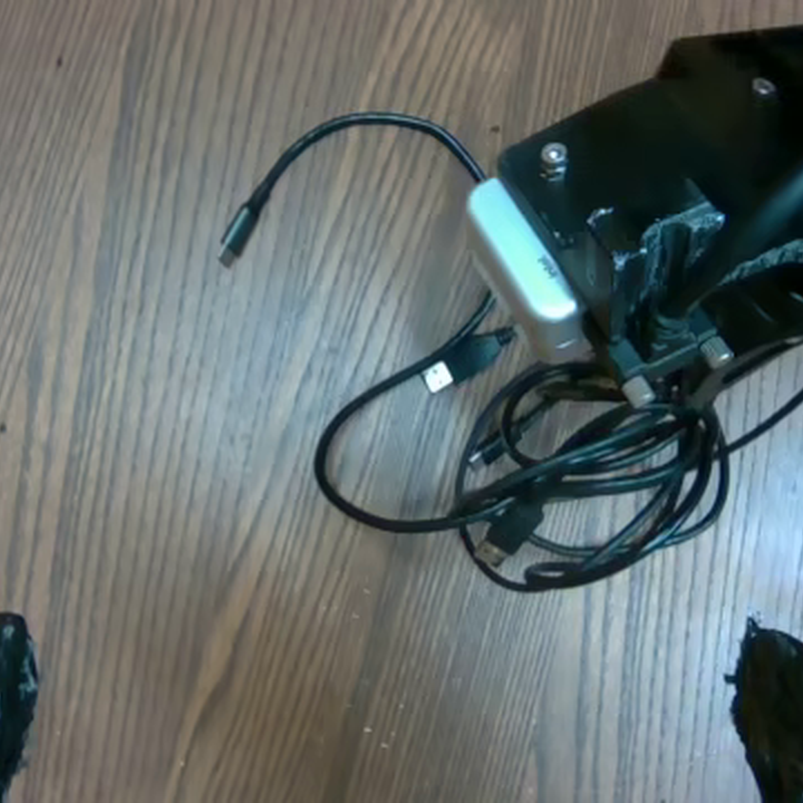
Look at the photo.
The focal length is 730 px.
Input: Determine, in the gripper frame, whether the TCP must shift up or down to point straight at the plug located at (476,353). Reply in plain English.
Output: Move the gripper down.
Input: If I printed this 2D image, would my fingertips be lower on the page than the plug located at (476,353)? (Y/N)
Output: Y.
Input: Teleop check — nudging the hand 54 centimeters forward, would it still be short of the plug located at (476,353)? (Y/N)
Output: N
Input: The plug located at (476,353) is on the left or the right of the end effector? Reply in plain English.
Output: Looks like right.
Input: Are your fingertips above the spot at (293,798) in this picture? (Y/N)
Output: Y.
